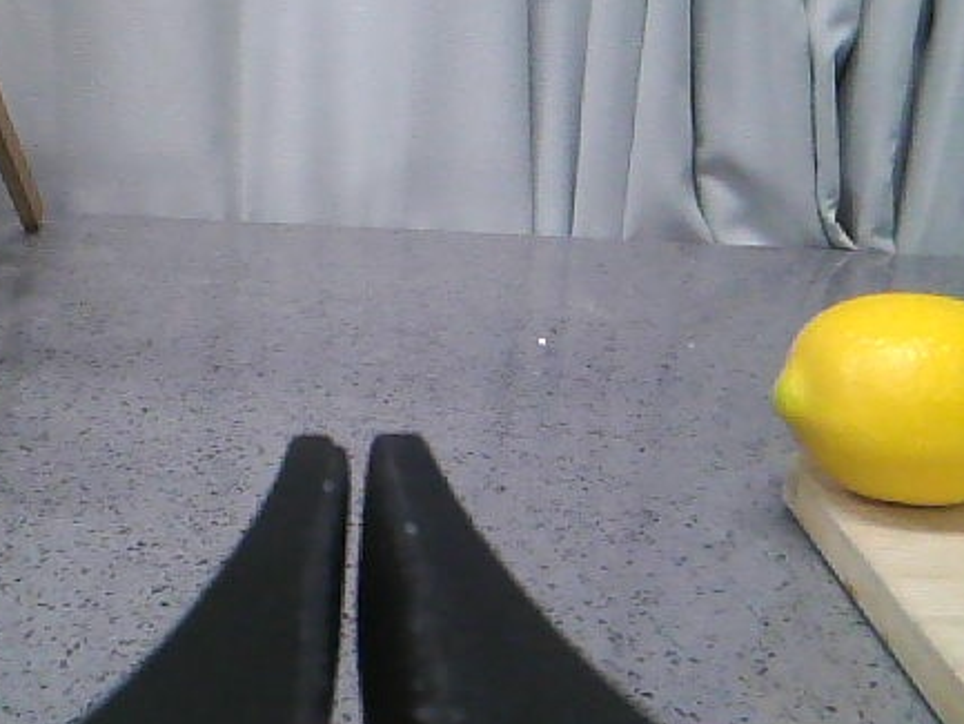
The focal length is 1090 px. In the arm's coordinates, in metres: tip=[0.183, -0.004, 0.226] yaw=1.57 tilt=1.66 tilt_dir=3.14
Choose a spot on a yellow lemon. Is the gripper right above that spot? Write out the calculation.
Yellow lemon: pixel (925, 399)
Going straight down, the gripper lands: below the picture
Gap right in the picture ≈ 0.167 m
Gap up in the picture ≈ 0.184 m
Picture right, in the arm's axes = (cos(yaw), sin(yaw)) = (cos(1.57), sin(1.57)) = (0.001, 1.000)
Picture up, in the arm's axes = (-sin(yaw), cos(yaw)) = (-1.000, 0.001)
Move = gap right * picture right + gap up * picture up = 0.167 * (0.001, 1.000) + 0.184 * (-1.000, 0.001) = (-0.184, 0.167) m
New position = tip + move = (0.183, -0.004) + (-0.184, 0.167) = (-0.001, 0.163) m
Length of the move = sqrt((-0.184)^2 + 0.167^2) = 0.248 m
Lined up (within 0.02 m)? 0.248 >= 0.02, so no
